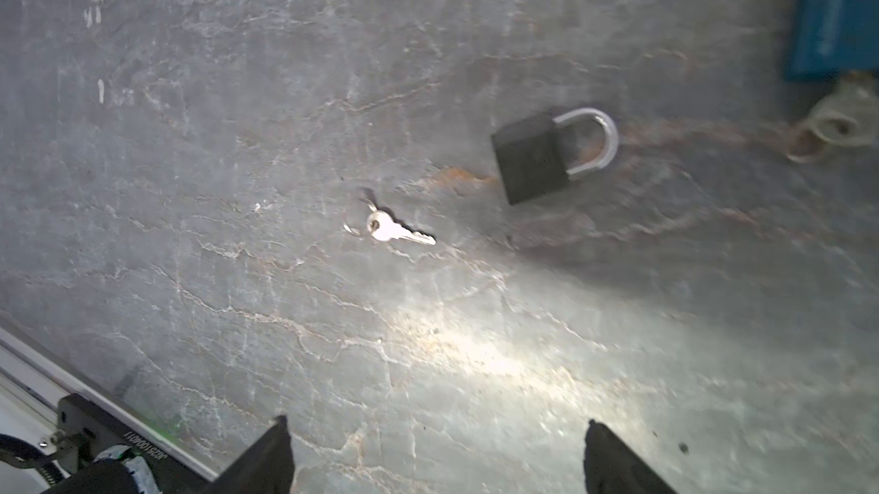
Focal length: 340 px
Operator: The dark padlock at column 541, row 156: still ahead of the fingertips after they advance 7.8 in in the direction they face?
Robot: No.
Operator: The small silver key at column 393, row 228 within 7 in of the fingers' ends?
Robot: Yes.
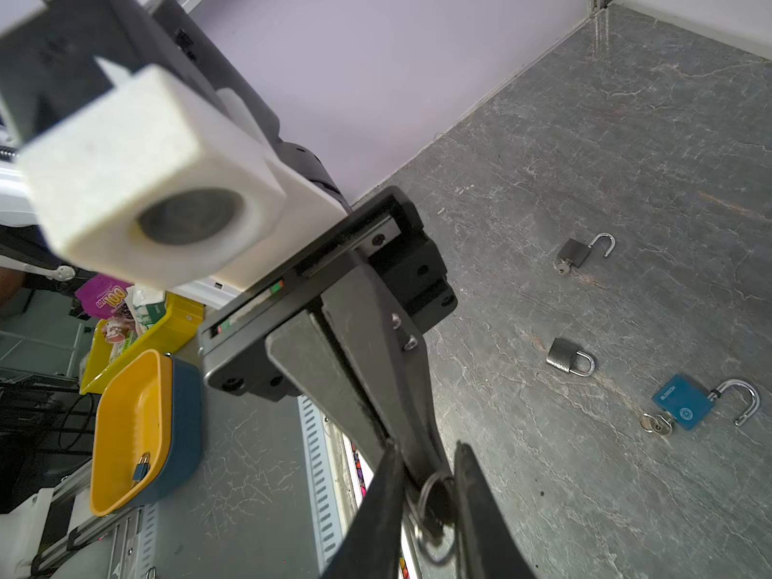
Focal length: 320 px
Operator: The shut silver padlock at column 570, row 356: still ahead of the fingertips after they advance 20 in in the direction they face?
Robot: No.
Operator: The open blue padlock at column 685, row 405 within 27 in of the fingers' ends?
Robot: Yes.
